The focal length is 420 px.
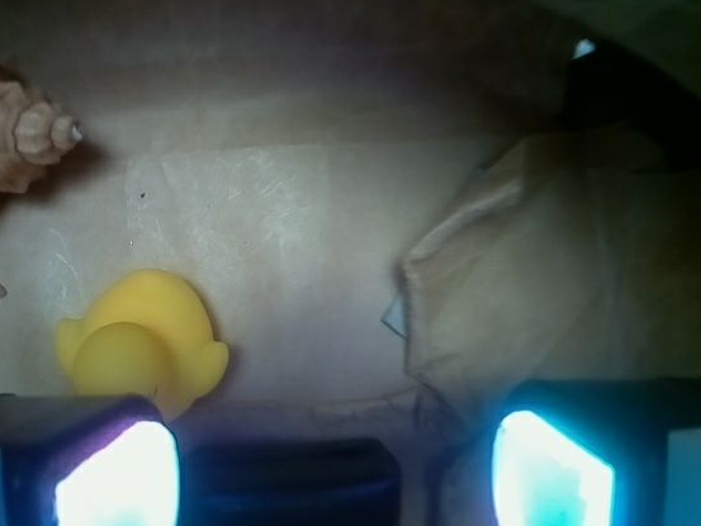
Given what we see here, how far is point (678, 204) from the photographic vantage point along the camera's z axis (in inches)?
3.75

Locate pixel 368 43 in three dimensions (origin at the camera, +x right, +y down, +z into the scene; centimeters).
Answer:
(0.4, -5.1, 9.8)

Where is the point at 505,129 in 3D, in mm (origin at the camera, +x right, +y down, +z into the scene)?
(39, -33, 107)

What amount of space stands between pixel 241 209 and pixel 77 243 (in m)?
0.038

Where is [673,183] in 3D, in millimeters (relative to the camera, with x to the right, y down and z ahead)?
(73, -18, 94)

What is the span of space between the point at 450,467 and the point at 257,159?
0.283 ft

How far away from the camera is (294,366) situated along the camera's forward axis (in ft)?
0.314

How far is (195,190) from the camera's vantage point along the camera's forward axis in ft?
0.312

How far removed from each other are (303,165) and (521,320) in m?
0.065

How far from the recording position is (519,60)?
0.102 metres

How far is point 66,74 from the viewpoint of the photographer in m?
0.086

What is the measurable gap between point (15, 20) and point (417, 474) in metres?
0.135

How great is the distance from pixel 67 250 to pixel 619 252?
0.433ft

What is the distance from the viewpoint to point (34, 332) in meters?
0.086

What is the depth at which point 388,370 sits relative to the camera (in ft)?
0.325

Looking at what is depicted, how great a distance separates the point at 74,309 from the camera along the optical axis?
0.290 ft

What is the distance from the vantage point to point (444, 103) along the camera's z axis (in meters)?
0.105

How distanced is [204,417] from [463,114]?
0.314 ft

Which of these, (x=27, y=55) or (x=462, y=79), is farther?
(x=462, y=79)
